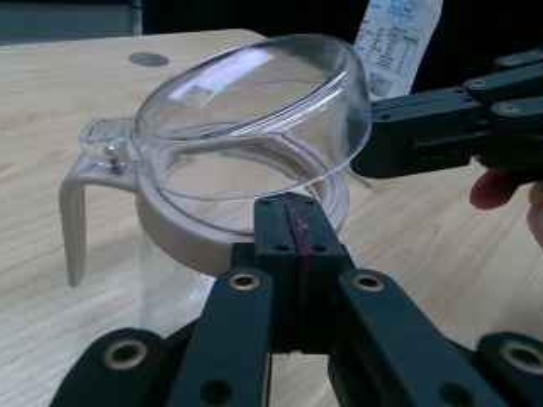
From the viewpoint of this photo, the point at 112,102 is 35 cm away.
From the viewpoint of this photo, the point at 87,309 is 18 cm away.
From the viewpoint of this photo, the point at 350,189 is 32 cm away.
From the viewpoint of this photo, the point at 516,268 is 28 cm away.
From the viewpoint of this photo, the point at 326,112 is 9 cm away.
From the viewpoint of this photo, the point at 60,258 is 20 cm away.
